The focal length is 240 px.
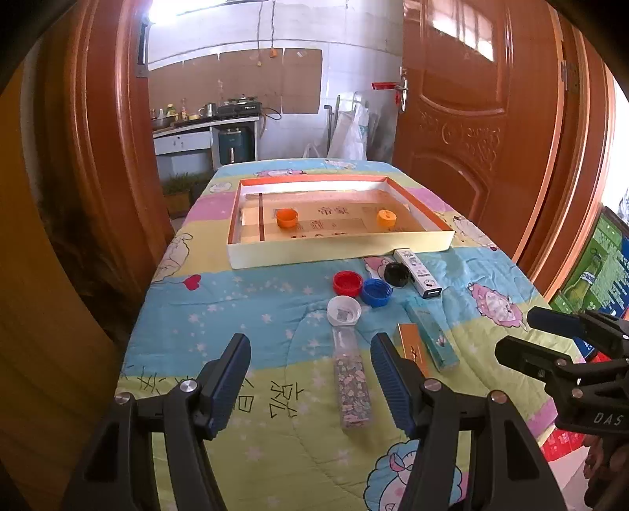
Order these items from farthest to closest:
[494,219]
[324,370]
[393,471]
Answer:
1. [494,219]
2. [324,370]
3. [393,471]

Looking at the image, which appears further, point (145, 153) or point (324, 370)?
point (145, 153)

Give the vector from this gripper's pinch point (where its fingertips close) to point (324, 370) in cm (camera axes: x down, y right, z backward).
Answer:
(3.9, 0.9, -4.5)

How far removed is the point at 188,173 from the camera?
1.755 m

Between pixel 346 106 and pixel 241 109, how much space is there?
1017mm

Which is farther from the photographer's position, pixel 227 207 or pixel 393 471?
pixel 227 207

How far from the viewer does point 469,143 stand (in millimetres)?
585

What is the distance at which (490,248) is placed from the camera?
332 mm

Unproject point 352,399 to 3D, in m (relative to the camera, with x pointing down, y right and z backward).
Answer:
(0.081, 0.026, -0.140)

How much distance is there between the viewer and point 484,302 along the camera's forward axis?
0.766 ft

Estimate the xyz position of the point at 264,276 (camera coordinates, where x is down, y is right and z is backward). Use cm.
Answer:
(0.2, -5.1, -25.4)

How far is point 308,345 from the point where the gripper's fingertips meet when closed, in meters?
0.067

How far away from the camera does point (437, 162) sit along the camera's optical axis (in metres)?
0.776

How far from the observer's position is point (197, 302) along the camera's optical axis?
0.719 feet

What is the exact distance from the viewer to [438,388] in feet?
0.230

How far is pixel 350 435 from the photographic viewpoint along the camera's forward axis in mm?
135

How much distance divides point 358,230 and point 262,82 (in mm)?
2040

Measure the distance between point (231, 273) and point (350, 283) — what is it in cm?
12.8

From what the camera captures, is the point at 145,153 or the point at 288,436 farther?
the point at 145,153

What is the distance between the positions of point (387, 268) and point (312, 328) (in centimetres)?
11.2

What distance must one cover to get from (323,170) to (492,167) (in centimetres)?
51.9

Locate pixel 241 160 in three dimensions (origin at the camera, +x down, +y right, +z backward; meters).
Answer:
(-0.862, -0.531, -1.625)

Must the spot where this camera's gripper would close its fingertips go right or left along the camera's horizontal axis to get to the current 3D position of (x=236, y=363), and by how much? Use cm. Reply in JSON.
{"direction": "left", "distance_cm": 3.2}

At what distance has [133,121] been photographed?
6.88 inches

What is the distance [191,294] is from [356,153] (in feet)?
4.866

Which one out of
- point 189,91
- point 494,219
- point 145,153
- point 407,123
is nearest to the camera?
point 145,153

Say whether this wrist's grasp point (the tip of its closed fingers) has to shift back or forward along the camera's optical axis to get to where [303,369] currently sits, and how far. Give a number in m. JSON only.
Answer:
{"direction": "forward", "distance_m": 0.045}
